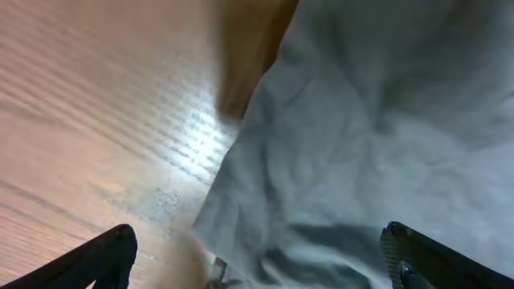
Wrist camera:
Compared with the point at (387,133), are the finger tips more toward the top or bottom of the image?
Bottom.
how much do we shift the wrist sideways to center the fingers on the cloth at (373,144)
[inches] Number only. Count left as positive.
-2.7
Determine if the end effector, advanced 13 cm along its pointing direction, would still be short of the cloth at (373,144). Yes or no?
No.
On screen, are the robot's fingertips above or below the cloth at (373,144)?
Below.
